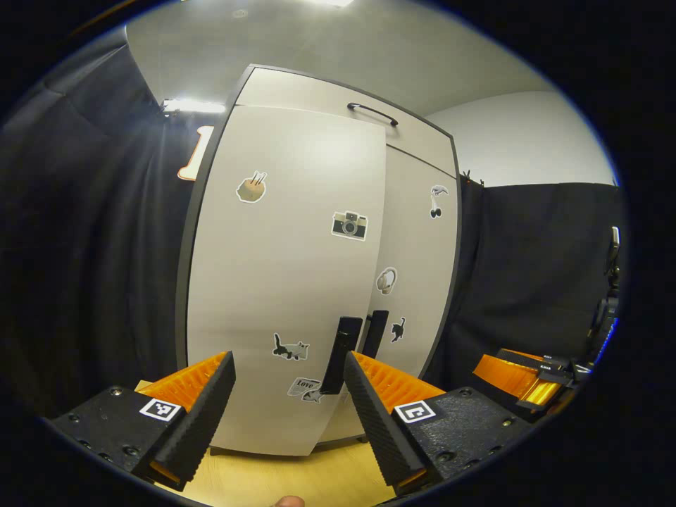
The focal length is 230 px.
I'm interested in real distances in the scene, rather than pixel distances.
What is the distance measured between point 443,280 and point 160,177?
41.00 inches

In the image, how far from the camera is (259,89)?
305 millimetres

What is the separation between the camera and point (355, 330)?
11.51 inches

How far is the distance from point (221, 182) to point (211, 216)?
55 mm

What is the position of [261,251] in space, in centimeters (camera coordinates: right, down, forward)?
(-9.4, -0.4, 26.7)

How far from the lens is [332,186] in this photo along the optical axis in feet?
0.956

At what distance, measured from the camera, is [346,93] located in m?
0.376

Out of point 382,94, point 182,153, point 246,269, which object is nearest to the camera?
point 246,269

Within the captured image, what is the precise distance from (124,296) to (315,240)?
77.2cm

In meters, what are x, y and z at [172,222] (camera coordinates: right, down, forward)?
(-0.619, -0.138, 0.677)

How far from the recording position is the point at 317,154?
0.287 m

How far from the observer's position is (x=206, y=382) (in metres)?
0.087

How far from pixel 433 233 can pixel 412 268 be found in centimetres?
9.9

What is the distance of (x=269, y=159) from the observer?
27.0 cm

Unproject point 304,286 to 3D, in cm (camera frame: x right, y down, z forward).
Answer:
(-4.2, 4.9, 28.1)

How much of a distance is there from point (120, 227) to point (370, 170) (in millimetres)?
814

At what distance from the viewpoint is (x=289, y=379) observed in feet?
0.905

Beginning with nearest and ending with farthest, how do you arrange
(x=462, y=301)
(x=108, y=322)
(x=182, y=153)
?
(x=108, y=322)
(x=182, y=153)
(x=462, y=301)

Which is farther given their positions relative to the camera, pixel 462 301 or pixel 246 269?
pixel 462 301

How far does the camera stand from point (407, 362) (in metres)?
0.427

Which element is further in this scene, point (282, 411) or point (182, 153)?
point (182, 153)

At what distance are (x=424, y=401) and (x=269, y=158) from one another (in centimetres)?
32.2
